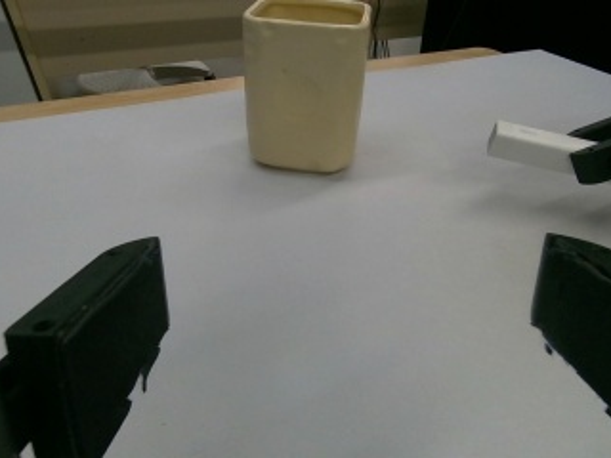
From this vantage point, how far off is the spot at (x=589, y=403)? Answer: 18.5cm.
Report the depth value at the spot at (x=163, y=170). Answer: 32.4cm.
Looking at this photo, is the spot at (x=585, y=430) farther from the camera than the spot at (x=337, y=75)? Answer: No.
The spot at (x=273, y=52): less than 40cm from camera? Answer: Yes.
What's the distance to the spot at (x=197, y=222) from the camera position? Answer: 27.6cm.
